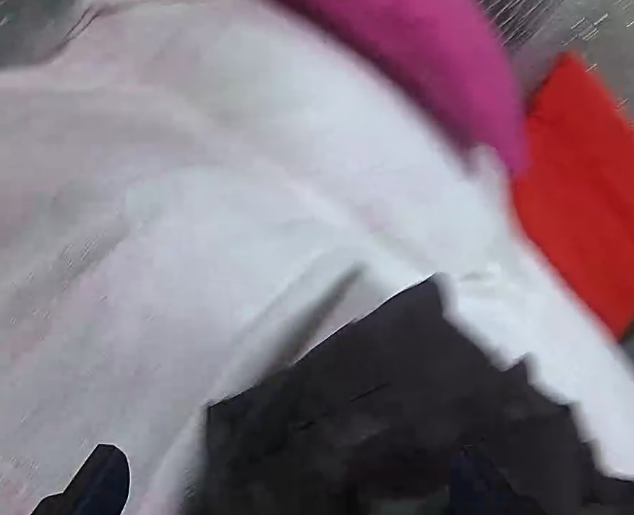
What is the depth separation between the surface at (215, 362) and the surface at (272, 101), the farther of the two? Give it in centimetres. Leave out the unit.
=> 16.2
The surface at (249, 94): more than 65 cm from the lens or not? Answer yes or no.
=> No
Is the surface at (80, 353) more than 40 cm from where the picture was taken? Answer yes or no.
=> No
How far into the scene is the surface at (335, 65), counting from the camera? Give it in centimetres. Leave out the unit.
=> 38.0
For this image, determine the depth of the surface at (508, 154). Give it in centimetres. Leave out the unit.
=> 36.9
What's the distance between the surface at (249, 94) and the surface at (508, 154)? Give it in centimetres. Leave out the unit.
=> 23.4
